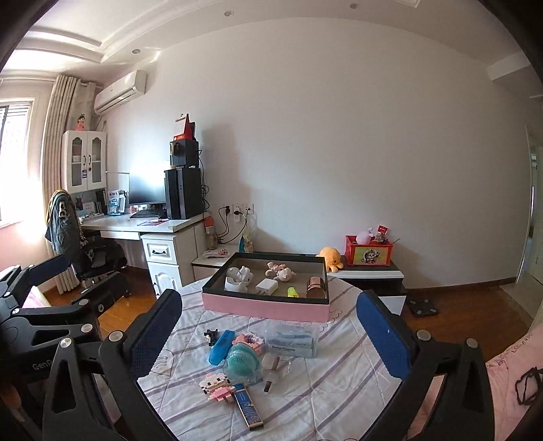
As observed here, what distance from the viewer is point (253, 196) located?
64.40 inches

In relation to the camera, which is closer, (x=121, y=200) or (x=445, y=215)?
(x=445, y=215)

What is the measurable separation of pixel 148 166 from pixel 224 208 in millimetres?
813

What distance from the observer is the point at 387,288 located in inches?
48.60

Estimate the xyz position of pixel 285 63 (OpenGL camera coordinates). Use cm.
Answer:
(15.0, 141.3, -132.1)

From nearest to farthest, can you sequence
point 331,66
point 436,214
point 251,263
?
point 251,263 < point 331,66 < point 436,214

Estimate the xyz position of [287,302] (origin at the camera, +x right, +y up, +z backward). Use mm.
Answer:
(41, -144, -413)

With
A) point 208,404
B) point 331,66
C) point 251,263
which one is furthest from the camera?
point 331,66

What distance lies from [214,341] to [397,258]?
1.684m

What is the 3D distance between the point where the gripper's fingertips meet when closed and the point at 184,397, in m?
0.258

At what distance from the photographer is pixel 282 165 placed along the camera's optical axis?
154.0 cm

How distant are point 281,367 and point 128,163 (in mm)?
2347

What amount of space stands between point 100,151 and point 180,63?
4.526 feet

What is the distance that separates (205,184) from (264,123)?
702 mm

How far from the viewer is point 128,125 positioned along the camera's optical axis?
171.0 centimetres

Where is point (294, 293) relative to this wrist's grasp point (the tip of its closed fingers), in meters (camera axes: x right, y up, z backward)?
(0.063, -0.113, -0.362)

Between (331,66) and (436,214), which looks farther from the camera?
(436,214)

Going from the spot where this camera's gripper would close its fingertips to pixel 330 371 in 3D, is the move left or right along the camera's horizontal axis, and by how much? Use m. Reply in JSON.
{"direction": "right", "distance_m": 0.101}

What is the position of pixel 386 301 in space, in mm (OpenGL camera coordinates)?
(820, -477, -1217)

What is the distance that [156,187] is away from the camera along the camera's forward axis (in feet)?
5.273

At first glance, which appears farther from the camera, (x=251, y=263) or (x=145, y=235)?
(x=145, y=235)

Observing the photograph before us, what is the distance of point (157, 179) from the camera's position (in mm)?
1590

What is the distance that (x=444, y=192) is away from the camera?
1303mm

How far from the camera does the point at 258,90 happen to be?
142.5cm

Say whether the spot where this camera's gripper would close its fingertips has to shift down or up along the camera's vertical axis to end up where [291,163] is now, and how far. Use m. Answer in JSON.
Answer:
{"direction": "up", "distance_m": 0.561}

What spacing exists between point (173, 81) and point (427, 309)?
3144 millimetres

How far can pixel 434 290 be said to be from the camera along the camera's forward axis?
149.9 cm
